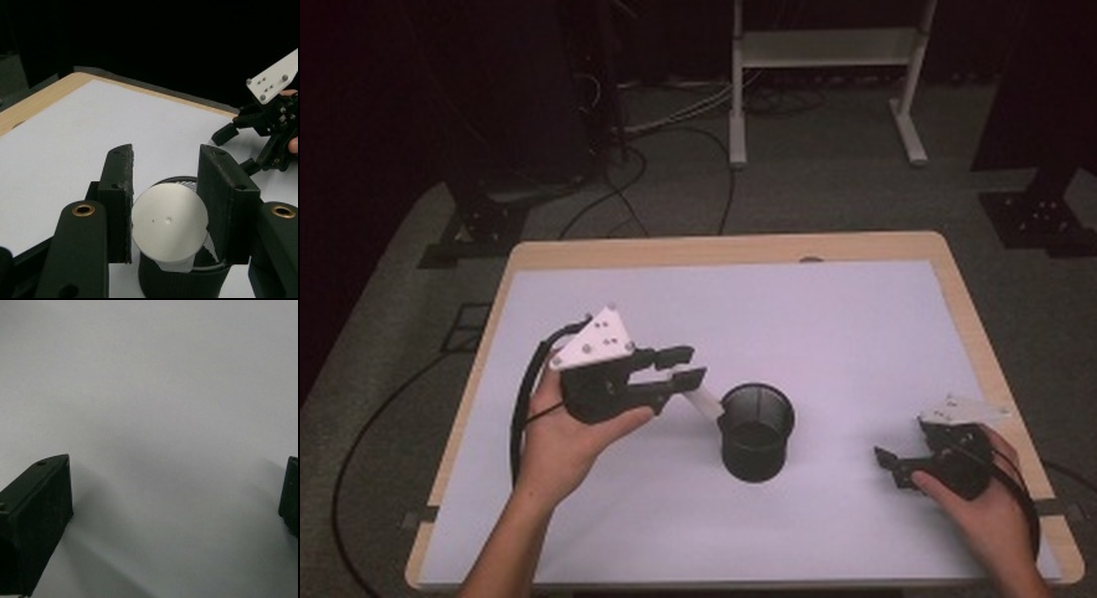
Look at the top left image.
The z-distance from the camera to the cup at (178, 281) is 21 cm.
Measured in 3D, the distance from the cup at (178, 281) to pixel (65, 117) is 37 cm.
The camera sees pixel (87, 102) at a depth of 54 cm.
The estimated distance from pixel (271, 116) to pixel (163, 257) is 31 cm.
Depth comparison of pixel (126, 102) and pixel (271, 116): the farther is pixel (126, 102).
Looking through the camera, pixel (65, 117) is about 49 cm away.
